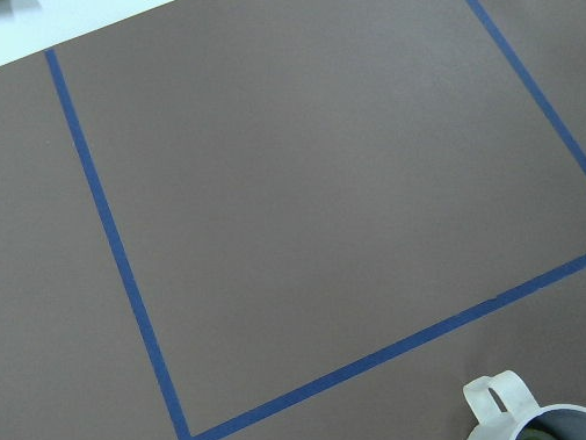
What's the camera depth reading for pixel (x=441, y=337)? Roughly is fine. 430 mm
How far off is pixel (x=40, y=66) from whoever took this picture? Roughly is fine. 528 mm
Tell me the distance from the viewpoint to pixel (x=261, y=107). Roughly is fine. 508 mm
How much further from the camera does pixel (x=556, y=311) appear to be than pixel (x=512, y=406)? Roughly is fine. 101 mm
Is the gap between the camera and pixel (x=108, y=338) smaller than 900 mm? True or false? true
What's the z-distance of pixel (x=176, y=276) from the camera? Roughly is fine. 451 mm
